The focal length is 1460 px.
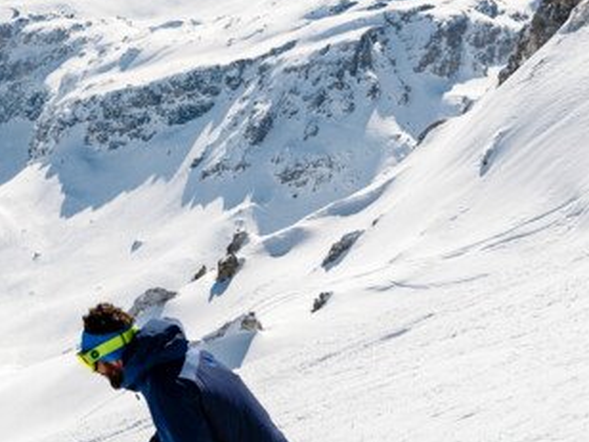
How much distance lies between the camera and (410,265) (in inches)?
1002

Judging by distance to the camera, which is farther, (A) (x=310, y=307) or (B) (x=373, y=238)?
(B) (x=373, y=238)

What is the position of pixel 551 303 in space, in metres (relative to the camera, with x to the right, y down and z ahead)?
(2.83, 0.91, 16.19)

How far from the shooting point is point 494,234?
85.8 ft

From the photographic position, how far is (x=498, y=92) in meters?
45.2

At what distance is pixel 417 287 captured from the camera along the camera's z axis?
22912 mm

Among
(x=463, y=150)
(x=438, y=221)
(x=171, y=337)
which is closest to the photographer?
(x=171, y=337)

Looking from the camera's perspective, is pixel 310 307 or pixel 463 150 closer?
pixel 310 307

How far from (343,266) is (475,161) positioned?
456 centimetres

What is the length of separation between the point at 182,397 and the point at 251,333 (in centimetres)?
1723

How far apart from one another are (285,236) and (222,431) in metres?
41.2

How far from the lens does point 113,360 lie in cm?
664

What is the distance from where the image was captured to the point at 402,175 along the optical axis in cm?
4804

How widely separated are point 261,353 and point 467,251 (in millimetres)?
4417

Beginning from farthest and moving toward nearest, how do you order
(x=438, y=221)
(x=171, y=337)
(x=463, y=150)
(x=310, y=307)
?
1. (x=463, y=150)
2. (x=438, y=221)
3. (x=310, y=307)
4. (x=171, y=337)

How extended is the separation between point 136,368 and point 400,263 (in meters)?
20.4

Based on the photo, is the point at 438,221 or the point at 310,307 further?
the point at 438,221

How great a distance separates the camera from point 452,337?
653 inches

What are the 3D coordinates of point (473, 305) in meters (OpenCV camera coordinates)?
(2.26, 1.06, 18.53)

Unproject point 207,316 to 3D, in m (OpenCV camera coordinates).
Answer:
(-2.87, 3.16, 48.36)

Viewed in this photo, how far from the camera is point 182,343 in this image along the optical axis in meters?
6.40

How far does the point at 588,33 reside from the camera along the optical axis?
140ft

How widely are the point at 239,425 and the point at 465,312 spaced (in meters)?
11.7
